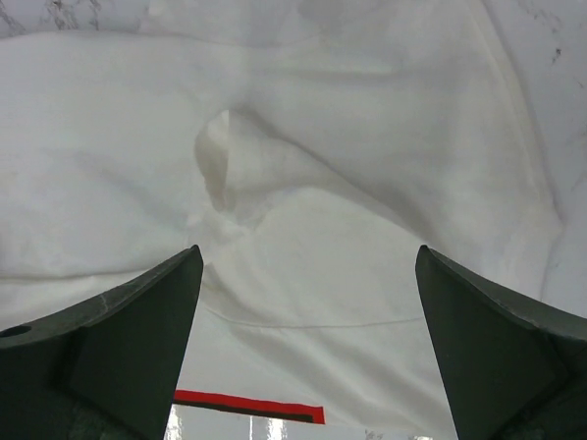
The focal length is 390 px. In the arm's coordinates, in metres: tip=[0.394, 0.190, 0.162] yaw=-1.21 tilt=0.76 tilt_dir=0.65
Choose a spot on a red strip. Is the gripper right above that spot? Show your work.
Red strip: pixel (245, 401)
Spot straight below the gripper: (360, 206)
Gap right in the image: about -0.103 m
Gap up in the image: about -0.185 m
Image right, in the arm's axes = (cos(yaw), sin(yaw)) = (cos(-1.21), sin(-1.21)) = (0.353, -0.936)
Image up, in the arm's axes = (-sin(yaw), cos(yaw)) = (0.936, 0.353)
Move = gap right * image right + gap up * image up = -0.103 * (0.353, -0.936) + (-0.185) * (0.936, 0.353) = (-0.210, 0.031) m
Goal = tip + move = (0.394, 0.190) + (-0.210, 0.031) = (0.184, 0.221) m
Length of the move = sqrt((-0.210)^2 + 0.031^2) = 0.212 m
Lined up (within 0.02 m)? 0.212 >= 0.02, so no
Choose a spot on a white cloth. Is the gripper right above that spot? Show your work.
White cloth: pixel (374, 139)
Spot straight below the gripper: (360, 206)
Gap right in the image: about 0.010 m
Gap up in the image: about 0.050 m
Image right, in the arm's axes = (cos(yaw), sin(yaw)) = (cos(-1.21), sin(-1.21)) = (0.353, -0.936)
Image up, in the arm's axes = (-sin(yaw), cos(yaw)) = (0.936, 0.353)
Move = gap right * image right + gap up * image up = 0.010 * (0.353, -0.936) + 0.050 * (0.936, 0.353) = (0.050, 0.008) m
Goal = tip + move = (0.394, 0.190) + (0.050, 0.008) = (0.444, 0.198) m
Length of the move = sqrt(0.050^2 + 0.008^2) = 0.051 m
Lined up (within 0.02 m)? 0.051 >= 0.02, so no
